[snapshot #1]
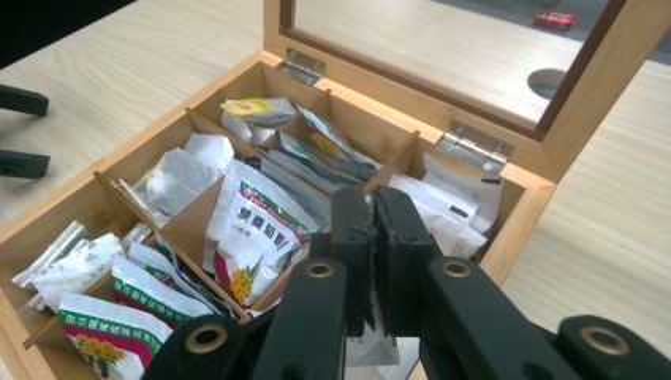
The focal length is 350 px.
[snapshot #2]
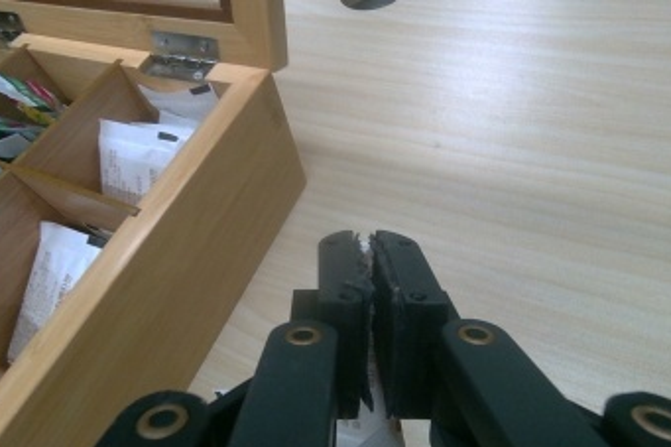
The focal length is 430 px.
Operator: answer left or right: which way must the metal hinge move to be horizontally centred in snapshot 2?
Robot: right
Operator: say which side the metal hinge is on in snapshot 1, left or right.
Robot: right
